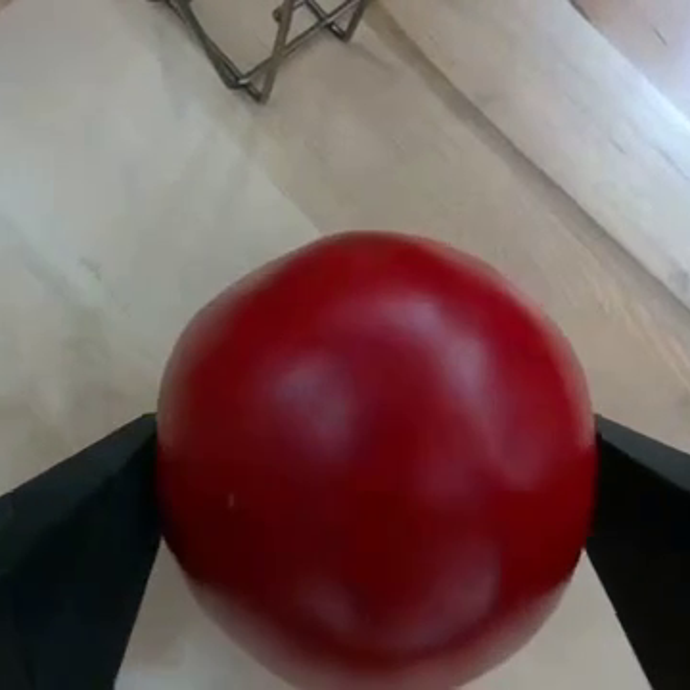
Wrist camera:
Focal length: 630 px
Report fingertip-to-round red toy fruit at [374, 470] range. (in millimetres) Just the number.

36

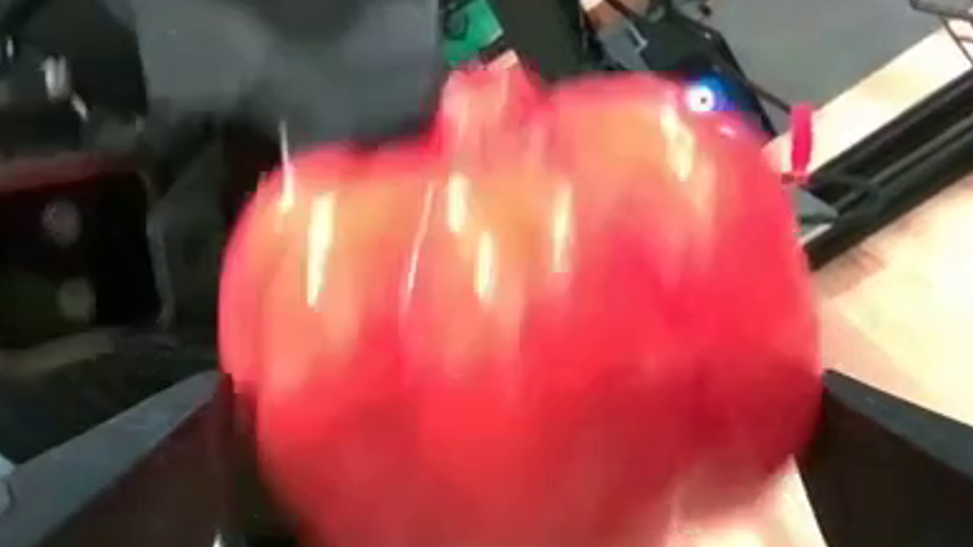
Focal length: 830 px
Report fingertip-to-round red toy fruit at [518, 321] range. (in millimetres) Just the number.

24

